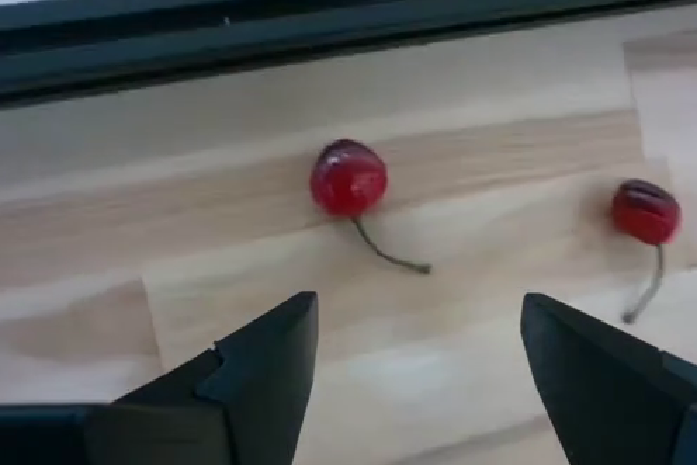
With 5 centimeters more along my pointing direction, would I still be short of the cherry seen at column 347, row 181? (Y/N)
N
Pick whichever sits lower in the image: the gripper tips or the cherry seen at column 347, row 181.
the gripper tips
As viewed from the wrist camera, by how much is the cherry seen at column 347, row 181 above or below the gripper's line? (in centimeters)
up by 2.4
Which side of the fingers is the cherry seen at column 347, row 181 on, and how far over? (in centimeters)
left by 2.0
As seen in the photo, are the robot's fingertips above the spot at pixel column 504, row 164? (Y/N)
N
